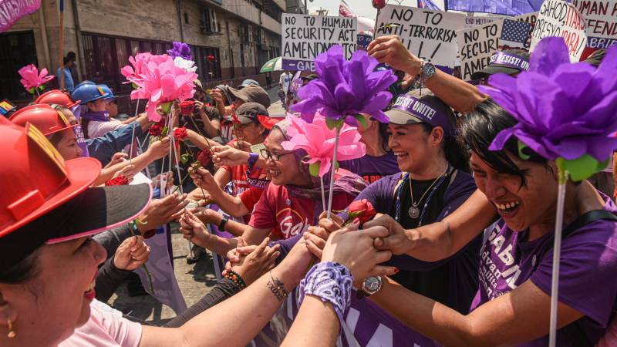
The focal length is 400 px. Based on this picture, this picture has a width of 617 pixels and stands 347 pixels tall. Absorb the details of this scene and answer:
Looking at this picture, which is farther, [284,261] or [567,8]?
[567,8]

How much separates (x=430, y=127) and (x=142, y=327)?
1.75m

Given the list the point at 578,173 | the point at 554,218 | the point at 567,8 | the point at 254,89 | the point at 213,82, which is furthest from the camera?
the point at 213,82

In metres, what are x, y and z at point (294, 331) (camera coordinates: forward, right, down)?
(1.25, -0.04, 0.49)

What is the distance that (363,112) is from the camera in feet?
5.03

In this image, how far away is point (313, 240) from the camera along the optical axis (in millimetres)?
1695

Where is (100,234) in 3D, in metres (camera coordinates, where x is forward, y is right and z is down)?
(2.38, -1.23, 0.36)

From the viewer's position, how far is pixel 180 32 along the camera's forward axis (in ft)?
71.0

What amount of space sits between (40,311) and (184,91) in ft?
7.56

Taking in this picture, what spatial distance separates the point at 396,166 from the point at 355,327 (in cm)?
152

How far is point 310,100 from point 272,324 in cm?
119

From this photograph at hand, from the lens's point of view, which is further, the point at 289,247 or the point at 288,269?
the point at 289,247

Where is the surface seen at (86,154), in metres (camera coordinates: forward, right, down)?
(3.78, -2.07, -0.18)

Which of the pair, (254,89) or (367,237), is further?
(254,89)

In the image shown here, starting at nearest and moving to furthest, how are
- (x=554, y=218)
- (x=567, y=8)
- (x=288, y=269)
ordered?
1. (x=554, y=218)
2. (x=288, y=269)
3. (x=567, y=8)

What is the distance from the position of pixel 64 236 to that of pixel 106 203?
0.14 meters

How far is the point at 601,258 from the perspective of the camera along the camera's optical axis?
1191 mm

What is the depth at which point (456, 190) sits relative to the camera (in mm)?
2072

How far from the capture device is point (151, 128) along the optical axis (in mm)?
3395

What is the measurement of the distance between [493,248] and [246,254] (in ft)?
3.72

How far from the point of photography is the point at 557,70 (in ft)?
3.06

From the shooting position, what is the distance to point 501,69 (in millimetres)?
3084

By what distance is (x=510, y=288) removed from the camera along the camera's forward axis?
1474mm
